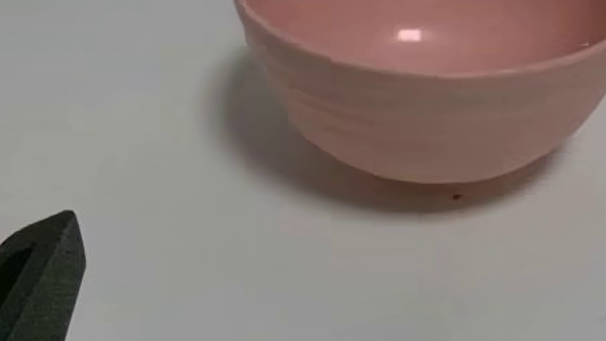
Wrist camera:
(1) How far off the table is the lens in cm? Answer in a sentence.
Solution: The camera is at 21.8 cm.
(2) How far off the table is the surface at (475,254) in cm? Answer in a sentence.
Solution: It's 0.0 cm up.
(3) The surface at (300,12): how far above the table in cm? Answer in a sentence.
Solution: Its height is 3.9 cm.
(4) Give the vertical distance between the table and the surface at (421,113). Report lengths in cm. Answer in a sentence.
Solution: It's 5.8 cm up.
